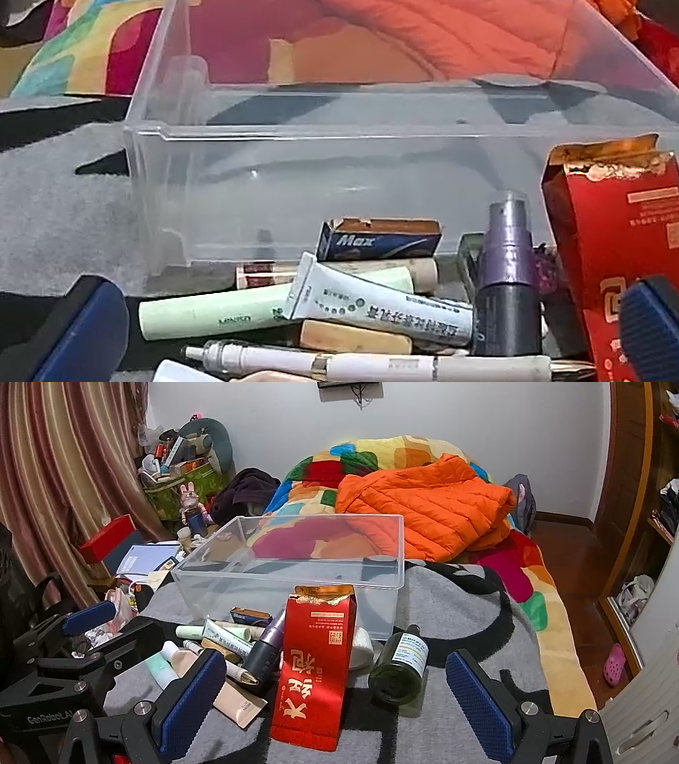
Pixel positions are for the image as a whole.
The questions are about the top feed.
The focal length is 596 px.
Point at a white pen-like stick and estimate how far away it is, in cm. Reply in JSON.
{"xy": [374, 365], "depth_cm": 18.8}
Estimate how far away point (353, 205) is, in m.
0.241
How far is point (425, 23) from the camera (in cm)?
37.2
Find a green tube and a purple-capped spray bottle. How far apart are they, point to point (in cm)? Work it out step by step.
Green tube: at (209, 315), depth ≈ 20.9 cm
Purple-capped spray bottle: at (508, 282), depth ≈ 21.2 cm
Offset in the image plane ≈ 11.3 cm
Depth offset = 21.2 - 20.9 = 0.3 cm
Total distance = sqrt(offset in the image plane^2 + depth offset^2) = sqrt(11.3^2 + 0.3^2) = 11.3 cm
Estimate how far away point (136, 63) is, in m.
0.499
